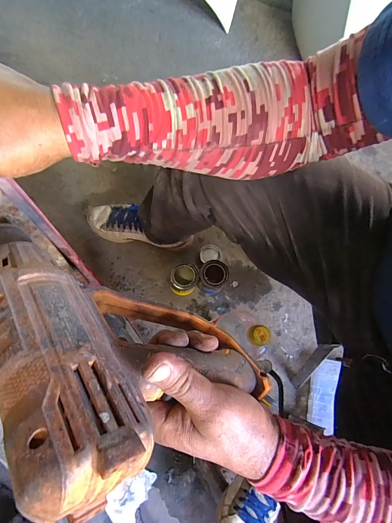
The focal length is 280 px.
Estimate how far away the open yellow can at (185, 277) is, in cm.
72.4
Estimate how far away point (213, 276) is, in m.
0.695
